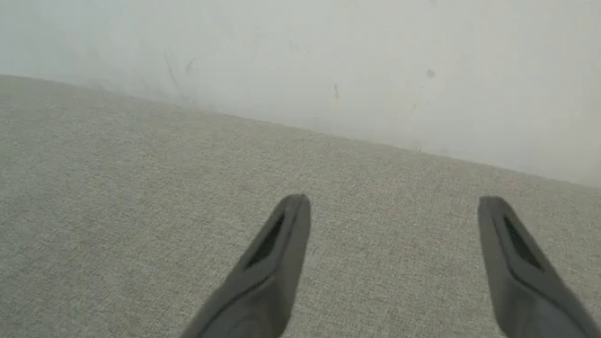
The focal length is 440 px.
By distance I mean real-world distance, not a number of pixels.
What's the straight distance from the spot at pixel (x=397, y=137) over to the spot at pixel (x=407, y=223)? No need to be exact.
A straight line from the spot at pixel (x=397, y=137) to the spot at pixel (x=407, y=223) would be 10 in long.

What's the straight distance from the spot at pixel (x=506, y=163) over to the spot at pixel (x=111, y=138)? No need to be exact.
A straight line from the spot at pixel (x=506, y=163) to the spot at pixel (x=111, y=138) would be 17 in long.

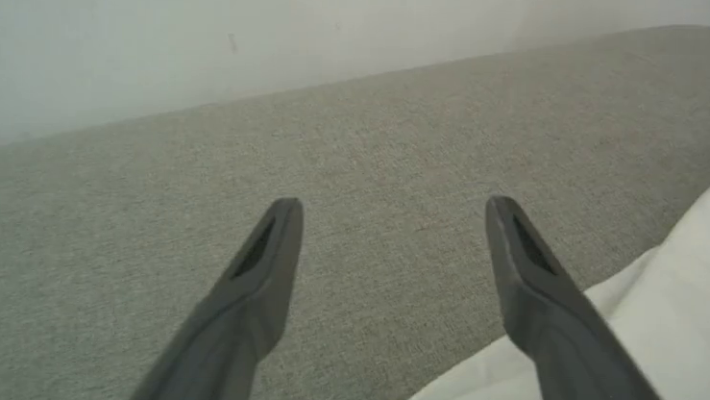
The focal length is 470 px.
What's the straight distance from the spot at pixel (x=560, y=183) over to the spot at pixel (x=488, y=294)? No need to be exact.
A straight line from the spot at pixel (x=560, y=183) to the spot at pixel (x=488, y=294) would be 4 in long.

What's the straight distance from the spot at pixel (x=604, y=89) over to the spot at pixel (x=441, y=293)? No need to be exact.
A straight line from the spot at pixel (x=604, y=89) to the spot at pixel (x=441, y=293) would be 10 in long.

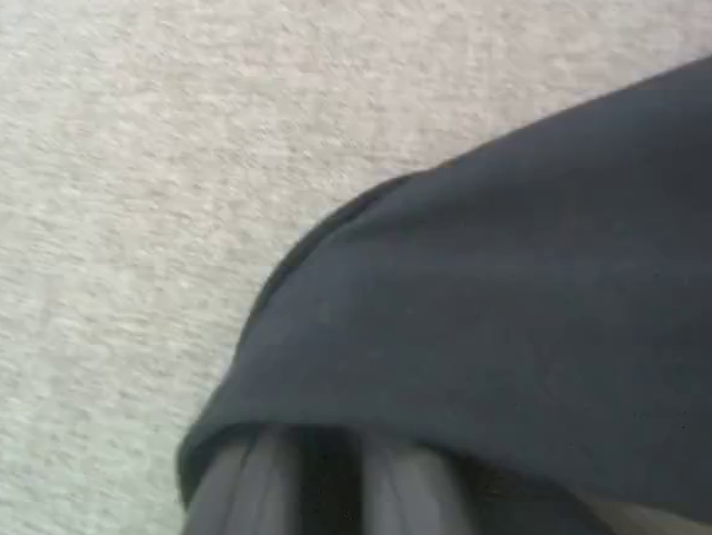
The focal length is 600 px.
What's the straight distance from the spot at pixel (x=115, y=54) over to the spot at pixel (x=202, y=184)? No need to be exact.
A straight line from the spot at pixel (x=115, y=54) to the spot at pixel (x=202, y=184) would be 2 in long.

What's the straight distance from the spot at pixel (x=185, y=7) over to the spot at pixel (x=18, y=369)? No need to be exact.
A straight line from the spot at pixel (x=185, y=7) to the spot at pixel (x=18, y=369) would be 4 in long.

